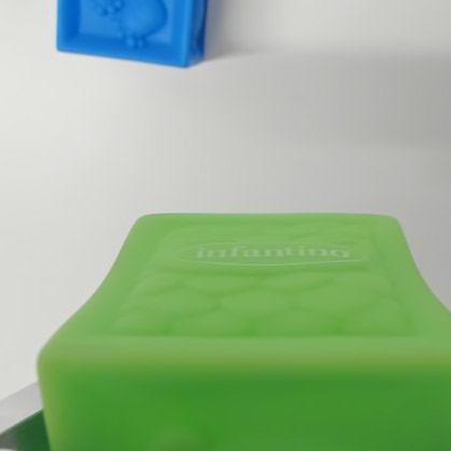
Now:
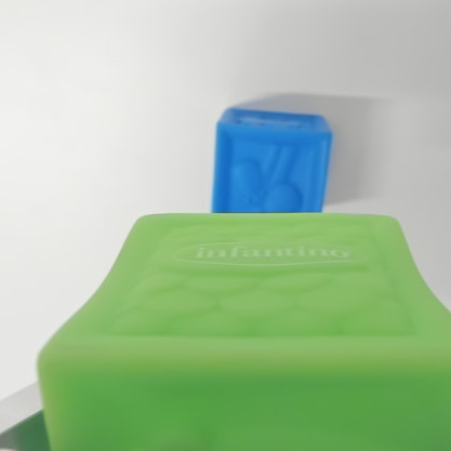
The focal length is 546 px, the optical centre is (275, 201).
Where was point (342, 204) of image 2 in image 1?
[236, 58]
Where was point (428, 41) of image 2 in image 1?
out of view
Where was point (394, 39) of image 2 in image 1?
out of view
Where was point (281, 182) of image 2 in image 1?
out of view
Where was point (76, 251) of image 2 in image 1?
out of view
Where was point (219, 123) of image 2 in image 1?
out of view
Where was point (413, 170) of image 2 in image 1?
[317, 18]
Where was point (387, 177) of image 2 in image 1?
[287, 26]
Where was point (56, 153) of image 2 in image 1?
out of view
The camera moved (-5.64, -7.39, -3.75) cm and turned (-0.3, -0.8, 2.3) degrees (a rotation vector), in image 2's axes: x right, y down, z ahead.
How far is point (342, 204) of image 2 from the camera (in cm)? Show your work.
Match in image 1: (236, 58)
Lens distortion: small
Corrected for the turn = (236, 58) rotated by (0.3, 0.8, -2.3) degrees = (238, 57)
Disparity in y = 57 - 204 = -147 px
Pixels from centre = 57 - 201 = -144 px
Depth = (focal length * move down - pixels from centre * move ahead) / disparity = (546 * (-7.39) - (-144) * (-3.75)) / (-147) = (-4034.94 - 540) / (-147) = -4574.94 / (-147) = 31.1 cm
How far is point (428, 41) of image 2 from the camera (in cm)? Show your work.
Match in image 1: out of view, so can't triangulate
Depth ≈ 28.4 cm
